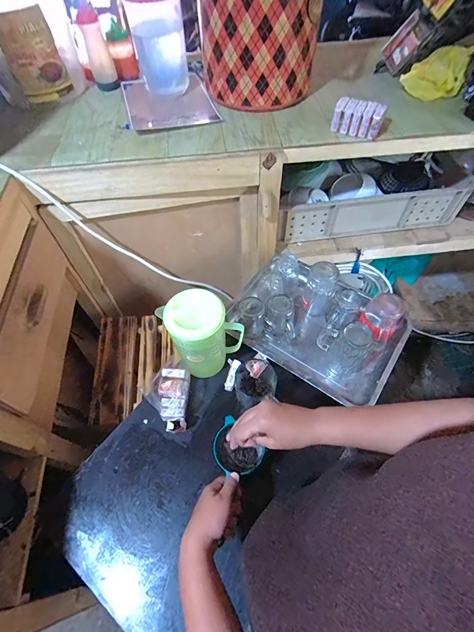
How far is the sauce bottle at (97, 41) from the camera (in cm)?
82.9
